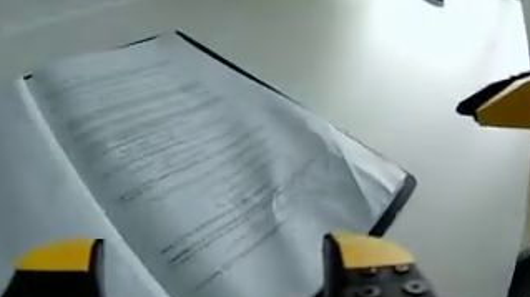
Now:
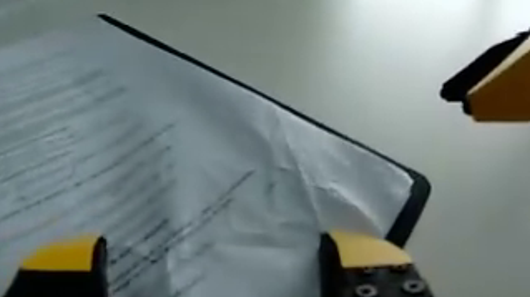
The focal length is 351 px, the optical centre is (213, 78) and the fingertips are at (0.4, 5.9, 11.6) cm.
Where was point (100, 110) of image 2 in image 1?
[206, 112]
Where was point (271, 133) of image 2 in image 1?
[320, 139]
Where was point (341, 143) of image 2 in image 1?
[361, 149]
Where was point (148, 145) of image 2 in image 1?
[237, 144]
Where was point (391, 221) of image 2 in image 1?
[383, 210]
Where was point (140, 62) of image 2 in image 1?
[226, 77]
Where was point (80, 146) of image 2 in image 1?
[198, 137]
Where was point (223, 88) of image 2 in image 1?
[285, 105]
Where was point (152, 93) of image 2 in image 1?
[240, 104]
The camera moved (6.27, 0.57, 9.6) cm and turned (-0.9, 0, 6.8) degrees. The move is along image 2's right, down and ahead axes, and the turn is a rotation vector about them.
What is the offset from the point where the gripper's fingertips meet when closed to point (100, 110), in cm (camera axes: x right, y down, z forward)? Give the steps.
In image 1: (206, 112)
Lens distortion: small
Without the rotation = (206, 112) rotated by (0.9, 0, -6.8) degrees = (210, 107)
Shift in x = 210 - 100 = 110 px
Pixels from centre = 210 - 213 = -3 px
Depth = (focal length * move right - pixels from centre * move ahead) / shift = (351 * 6.27 - (-3) * 9.6) / 110 = (2200.77 - (-28.8)) / 110 = 2229.57 / 110 = 20.3 cm
Right of the camera ~ -6.8 cm
Down from the camera ~ 1.9 cm
Offset = (right, down, depth) - fingertips = (-6.8, 1.9, 20.3) - (0.4, 5.9, 11.6) = (-7.2, -4.0, 8.7) cm
If I closed now, would that point be between the fingertips? no
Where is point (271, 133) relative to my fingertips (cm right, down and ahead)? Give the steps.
In image 1: (320, 139)
Lens distortion: too large to triangulate
Estimated depth ~ 16.9 cm
Right of the camera = (x - centre x) * depth / focal length = (271 - 213) * 16.9 / 351 = 2.8 cm
Down from the camera = (y - centre y) * depth / focal length = (133 - 78) * 16.9 / 351 = 2.6 cm
Offset = (right, down, depth) - fingertips = (2.8, 2.6, 16.9) - (0.4, 5.9, 11.6) = (2.4, -3.3, 5.3) cm
If I closed now, would that point be between the fingertips? no
